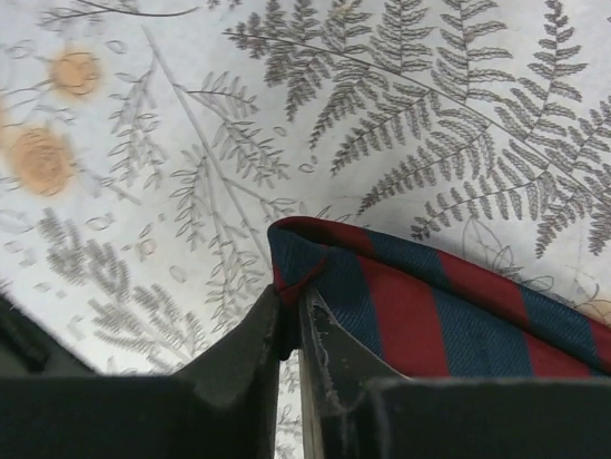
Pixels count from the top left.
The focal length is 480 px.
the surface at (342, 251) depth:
0.17 m
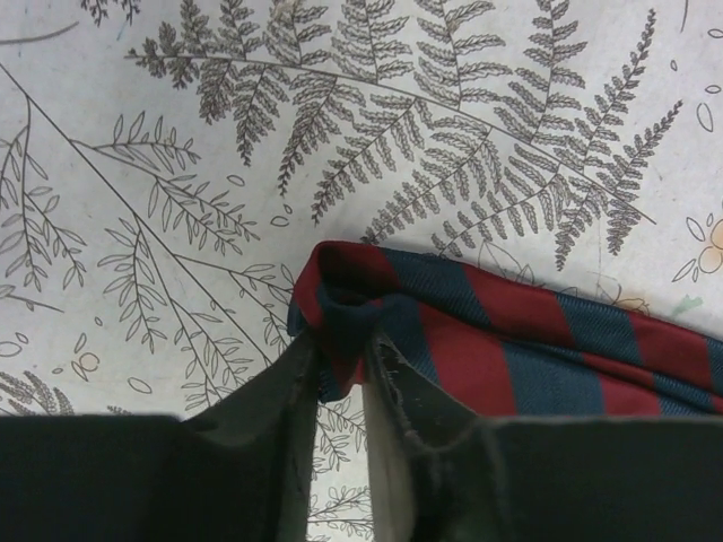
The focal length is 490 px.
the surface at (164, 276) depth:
0.14 m
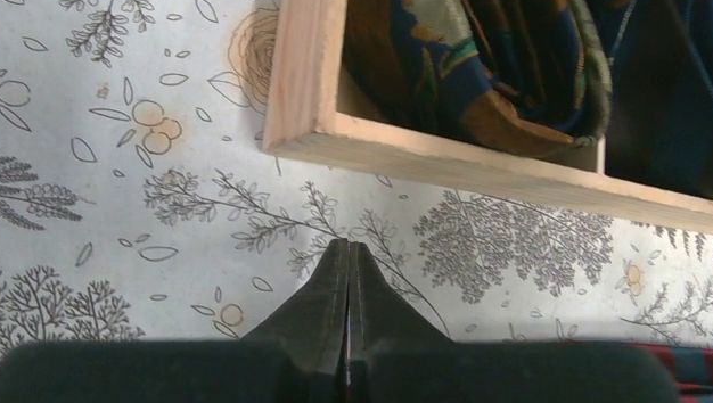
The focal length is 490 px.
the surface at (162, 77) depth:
0.16 m
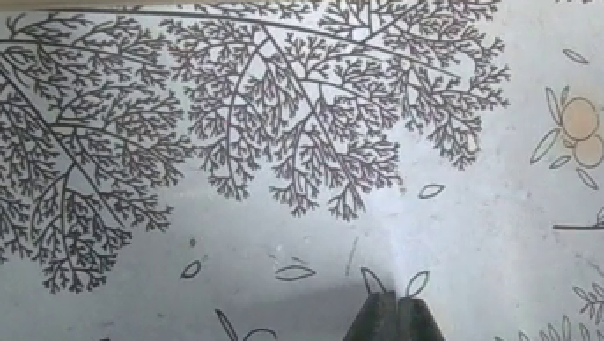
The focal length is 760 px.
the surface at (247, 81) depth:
0.14 m
